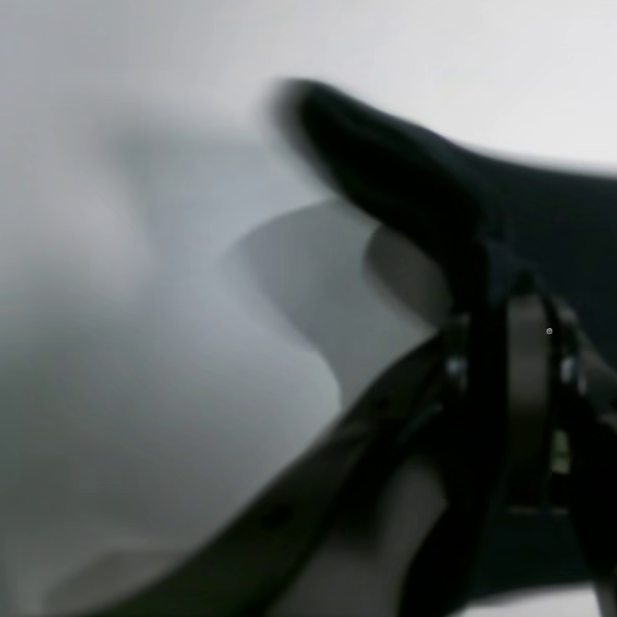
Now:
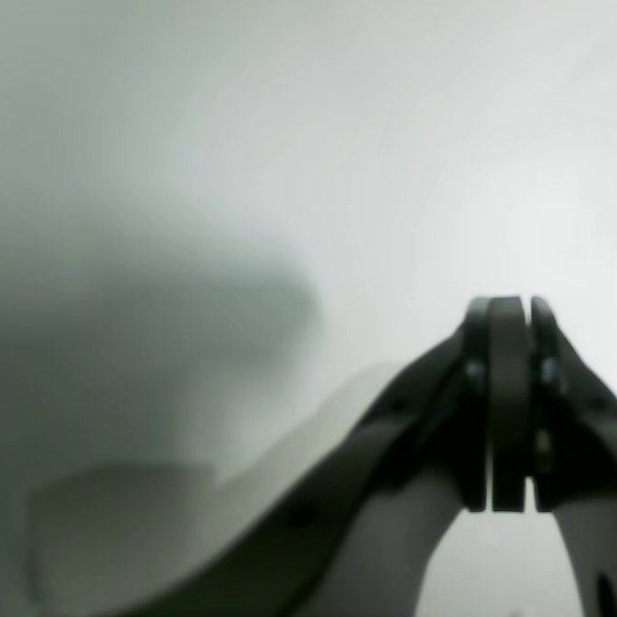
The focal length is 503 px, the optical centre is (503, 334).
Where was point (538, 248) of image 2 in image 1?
hidden
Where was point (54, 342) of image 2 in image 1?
[10, 506]
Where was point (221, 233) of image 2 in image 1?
[162, 383]
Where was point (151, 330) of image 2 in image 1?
[101, 483]
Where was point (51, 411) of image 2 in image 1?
[10, 574]
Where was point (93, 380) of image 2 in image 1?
[49, 538]
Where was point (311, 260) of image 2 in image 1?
[249, 398]
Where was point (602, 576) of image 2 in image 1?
on the gripper
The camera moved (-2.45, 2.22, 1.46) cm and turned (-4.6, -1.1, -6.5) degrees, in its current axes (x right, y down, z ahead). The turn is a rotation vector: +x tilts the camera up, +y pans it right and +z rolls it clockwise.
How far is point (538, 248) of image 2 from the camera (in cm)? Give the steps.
Match in image 1: hidden, so can't triangulate
Estimated depth ≈ 17.7 cm
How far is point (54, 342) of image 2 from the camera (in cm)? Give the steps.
Match in image 1: (10, 506)
Lens distortion: too large to triangulate
Estimated depth ≈ 15.1 cm
